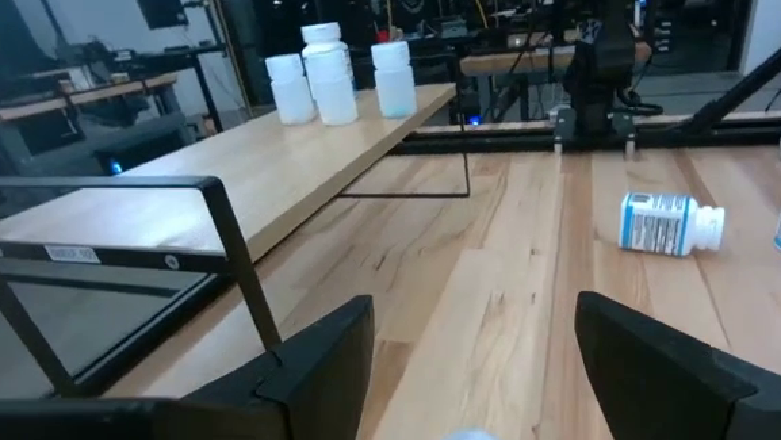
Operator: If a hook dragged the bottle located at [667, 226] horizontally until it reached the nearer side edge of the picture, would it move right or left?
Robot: right
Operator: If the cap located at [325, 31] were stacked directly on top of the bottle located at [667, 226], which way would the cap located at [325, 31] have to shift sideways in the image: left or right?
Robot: right
